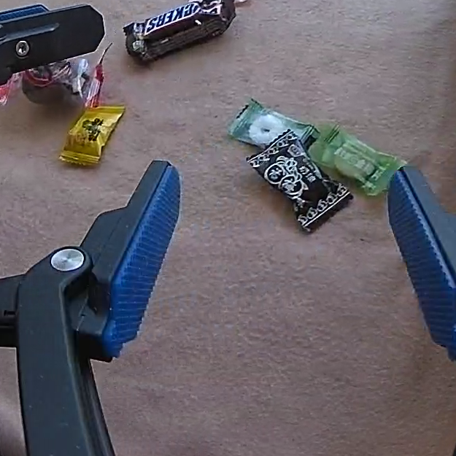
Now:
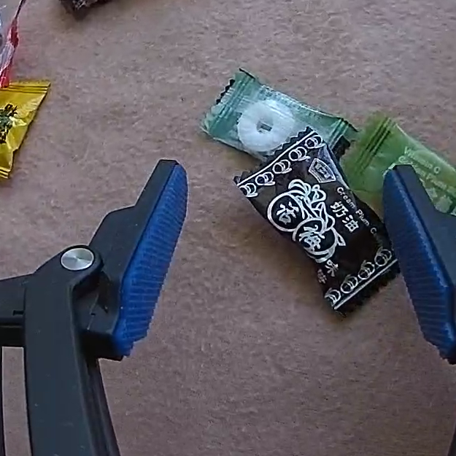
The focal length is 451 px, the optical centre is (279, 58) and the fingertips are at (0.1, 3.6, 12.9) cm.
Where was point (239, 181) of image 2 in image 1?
[249, 159]
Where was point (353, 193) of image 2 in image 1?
[314, 162]
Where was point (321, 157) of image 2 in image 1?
[294, 143]
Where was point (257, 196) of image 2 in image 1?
[258, 166]
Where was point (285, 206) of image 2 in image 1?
[274, 170]
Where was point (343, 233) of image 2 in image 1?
[306, 183]
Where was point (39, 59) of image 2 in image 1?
[115, 91]
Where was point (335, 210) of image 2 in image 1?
[302, 170]
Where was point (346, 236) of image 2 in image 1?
[308, 184]
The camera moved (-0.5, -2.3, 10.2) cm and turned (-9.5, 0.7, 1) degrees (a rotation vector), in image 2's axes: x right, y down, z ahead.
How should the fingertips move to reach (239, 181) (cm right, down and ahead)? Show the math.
Same point in image 1: (249, 159)
Lens distortion: small
Without the rotation = (249, 159) rotated by (9.5, -0.7, -1) degrees = (245, 83)
Disparity in y = 83 - 181 = -98 px
Pixels from centre = 83 - 58 = 25 px
Depth = (focal length * move down - pixels from centre * move ahead) / disparity = (451 * (-2.3) - 25 * 10.2) / (-98) = (-1037.3 - 255) / (-98) = -1292.3 / (-98) = 13.2 cm
Right of the camera = (x - centre x) * depth / focal length = (239 - 279) * 13.2 / 451 = -1.2 cm
Down from the camera = (y - centre y) * depth / focal length = (181 - 58) * 13.2 / 451 = 3.6 cm
Offset = (right, down, depth) - fingertips = (-1.2, 3.6, 13.2) - (0.1, 3.6, 12.9) = (-1.3, 0.0, 0.3) cm
Is that point where the fingertips would close? yes
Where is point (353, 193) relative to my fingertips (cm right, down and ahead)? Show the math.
Same point in image 1: (314, 162)
Lens distortion: small
Without the rotation = (314, 162) rotated by (9.5, -0.7, -1) degrees = (309, 85)
Disparity in y = 85 - 193 = -108 px
Pixels from centre = 85 - 58 = 27 px
Depth = (focal length * move down - pixels from centre * move ahead) / disparity = (451 * (-2.3) - 27 * 10.2) / (-108) = (-1037.3 - 275.4) / (-108) = -1312.7 / (-108) = 12.2 cm
Right of the camera: about 2.1 cm
Down from the camera: about 3.8 cm
Offset = (right, down, depth) - fingertips = (2.1, 3.8, 12.2) - (0.1, 3.6, 12.9) = (2.0, 0.2, -0.7) cm
Is that point where the fingertips would close? yes
